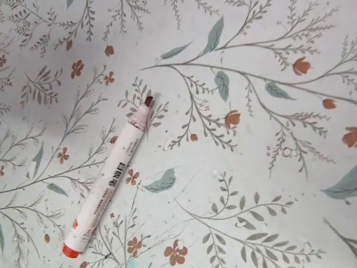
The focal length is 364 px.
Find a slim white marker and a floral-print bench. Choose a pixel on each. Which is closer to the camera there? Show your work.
Slim white marker: pixel (110, 181), depth ≈ 28.4 cm
Floral-print bench: pixel (289, 260), depth ≈ 21.0 cm
Depths: 21.0 < 28.4
Answer: floral-print bench
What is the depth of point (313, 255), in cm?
20.4
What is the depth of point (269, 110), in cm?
23.7
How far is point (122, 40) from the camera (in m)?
0.319
